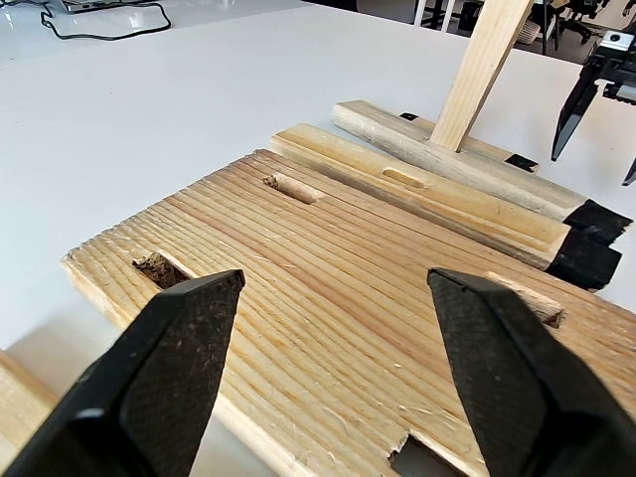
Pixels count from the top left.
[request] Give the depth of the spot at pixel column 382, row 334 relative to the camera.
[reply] Around 12.5 cm.
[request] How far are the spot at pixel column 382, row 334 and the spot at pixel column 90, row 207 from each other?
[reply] Close to 20.8 cm.
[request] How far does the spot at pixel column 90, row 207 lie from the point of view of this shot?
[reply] Its depth is about 20.2 cm.
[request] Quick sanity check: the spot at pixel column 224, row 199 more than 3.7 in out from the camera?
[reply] yes
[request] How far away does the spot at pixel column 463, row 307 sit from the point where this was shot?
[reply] 7.5 cm from the camera.
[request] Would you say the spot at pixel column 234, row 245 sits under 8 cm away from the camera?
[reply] no
